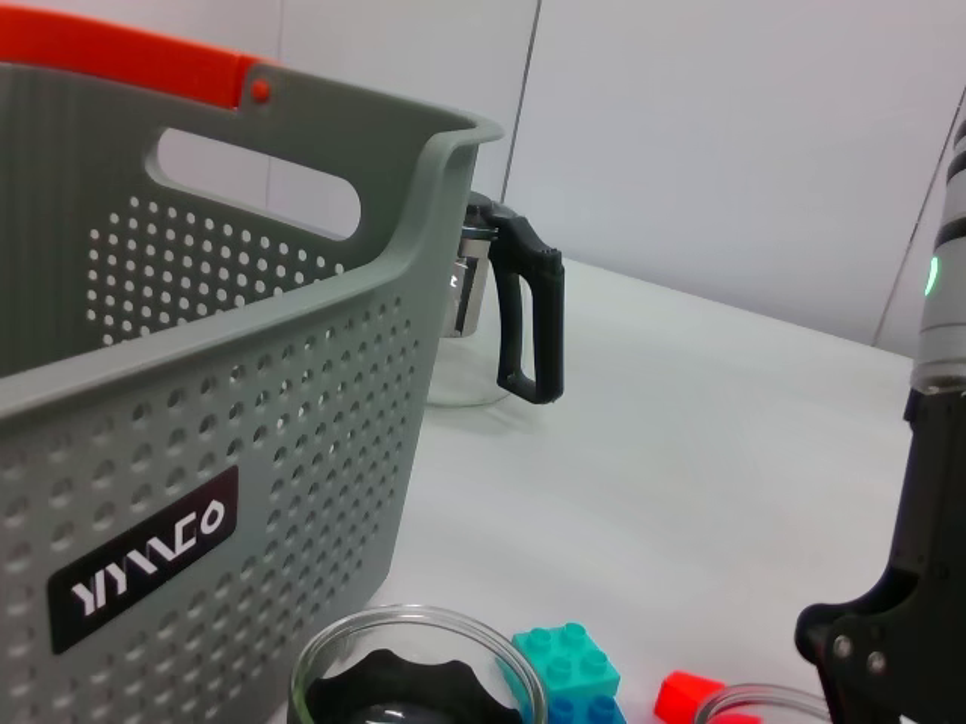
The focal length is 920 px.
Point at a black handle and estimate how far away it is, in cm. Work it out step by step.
Location: (518, 252)
Endpoints: (523, 217), (535, 402)
Size in the image = √((535 − 523)² + (402 − 217)²) = 185 px
Actual size ≈ 11.0 cm
Depth = focal length × actual size / size in the image = 920 × 11.0 / 185 = 54.7 cm
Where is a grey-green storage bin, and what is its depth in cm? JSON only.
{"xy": [216, 365], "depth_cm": 21.3}
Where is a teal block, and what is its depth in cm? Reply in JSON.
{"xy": [575, 670], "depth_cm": 34.9}
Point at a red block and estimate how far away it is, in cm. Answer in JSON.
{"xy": [682, 693], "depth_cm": 34.1}
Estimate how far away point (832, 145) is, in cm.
85.3
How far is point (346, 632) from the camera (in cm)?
29.7
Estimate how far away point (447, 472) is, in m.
0.50
